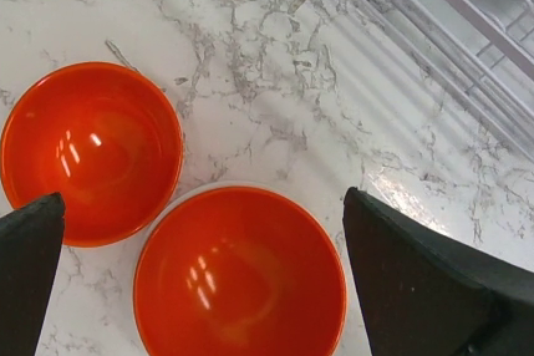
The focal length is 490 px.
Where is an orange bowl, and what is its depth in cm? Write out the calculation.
Position in the image: (91, 135)
Opposite edges: (20, 99), (164, 204)
Size in the image = √((164 - 20)² + (204 - 99)²) = 178 px
Physical size ≈ 10.9 cm
Distance = focal length · physical size / size in the image = 490 · 10.9 / 178 = 30.0 cm
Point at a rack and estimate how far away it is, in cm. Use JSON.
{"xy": [514, 59], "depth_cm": 33.9}
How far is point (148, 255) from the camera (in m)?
0.273
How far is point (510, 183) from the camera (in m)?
0.324
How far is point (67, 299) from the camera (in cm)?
33.0
